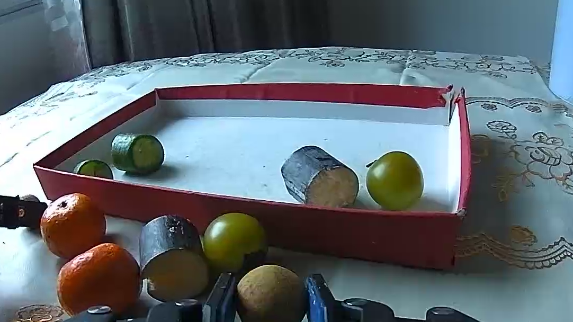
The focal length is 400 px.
First claim: the small brown fruit seen at 272,298 is closer to the camera than the green fruit seen at 395,179. Second claim: the green fruit seen at 395,179 is closer to the camera than the small brown fruit seen at 272,298. Which should be rejected, the first claim or the second claim?
A: the second claim
B: the first claim
=> A
In a camera coordinate system whose z axis points into the scene, would the small brown fruit seen at 272,298 sit at a lower z than the green fruit seen at 395,179?
A: yes
B: no
=> A
Slicing the image top to bottom at a point between the green fruit seen at 395,179 and the small brown fruit seen at 272,298, would the small brown fruit seen at 272,298 be in the right or left half?
A: left
B: right
=> A
In pixel coordinates, is x of the small brown fruit seen at 272,298 minus x of the green fruit seen at 395,179 negative or positive?
A: positive
B: negative
=> B
